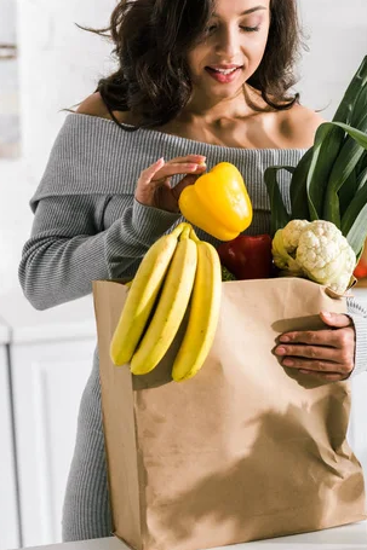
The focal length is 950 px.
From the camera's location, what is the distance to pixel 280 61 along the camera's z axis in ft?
5.00

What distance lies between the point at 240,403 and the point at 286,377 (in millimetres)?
67

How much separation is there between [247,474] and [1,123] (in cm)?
193

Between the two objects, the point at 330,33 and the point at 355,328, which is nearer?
the point at 355,328

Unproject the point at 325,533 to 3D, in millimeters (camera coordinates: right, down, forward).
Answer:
(171, 312, 1144)

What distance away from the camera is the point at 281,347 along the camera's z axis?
42.4 inches

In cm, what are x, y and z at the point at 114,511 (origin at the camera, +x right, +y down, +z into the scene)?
(-9, 29, 118)

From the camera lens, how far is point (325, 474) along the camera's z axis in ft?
3.74

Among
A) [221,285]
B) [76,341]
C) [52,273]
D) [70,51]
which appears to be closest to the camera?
[221,285]

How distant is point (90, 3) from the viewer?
2836 mm

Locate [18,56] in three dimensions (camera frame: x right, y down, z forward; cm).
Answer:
(-49, -65, 279)

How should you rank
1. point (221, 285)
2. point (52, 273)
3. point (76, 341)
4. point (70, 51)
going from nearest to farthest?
point (221, 285) → point (52, 273) → point (76, 341) → point (70, 51)

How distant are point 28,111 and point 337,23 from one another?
40.9 inches

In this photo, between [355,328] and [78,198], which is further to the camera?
[78,198]

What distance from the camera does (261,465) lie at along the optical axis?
1102mm

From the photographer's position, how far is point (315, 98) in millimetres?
3050

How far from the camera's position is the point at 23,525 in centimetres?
241

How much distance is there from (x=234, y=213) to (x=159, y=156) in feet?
1.26

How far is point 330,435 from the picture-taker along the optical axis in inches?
44.9

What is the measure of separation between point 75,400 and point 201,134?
1118mm

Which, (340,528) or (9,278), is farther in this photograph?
(9,278)

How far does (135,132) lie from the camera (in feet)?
4.86

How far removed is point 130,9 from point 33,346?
1117 mm
